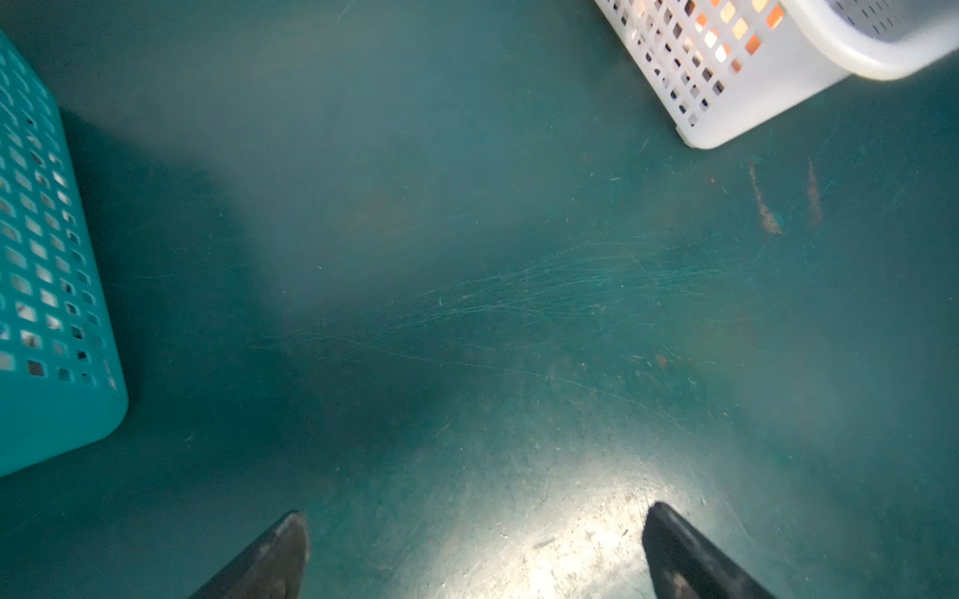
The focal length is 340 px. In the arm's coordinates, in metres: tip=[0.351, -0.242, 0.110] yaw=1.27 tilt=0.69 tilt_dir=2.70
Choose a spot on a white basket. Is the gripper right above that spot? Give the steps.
White basket: pixel (752, 94)
Going straight down, the gripper lands at: (450, 456)
Offset right in the picture ≈ 0.156 m
Offset up in the picture ≈ 0.178 m
Picture right, in the arm's axes = (cos(yaw), sin(yaw)) = (cos(1.27), sin(1.27)) = (0.296, 0.955)
Picture up, in the arm's axes = (-sin(yaw), cos(yaw)) = (-0.955, 0.296)
Move = offset right * picture right + offset up * picture up = 0.156 * (0.296, 0.955) + 0.178 * (-0.955, 0.296) = (-0.124, 0.202) m
New position = tip + move = (0.351, -0.242) + (-0.124, 0.202) = (0.227, -0.040) m
Distance to move = sqrt((-0.124)^2 + 0.202^2) = 0.237 m
Lined up (within 0.02 m)? 0.237 >= 0.02, so no
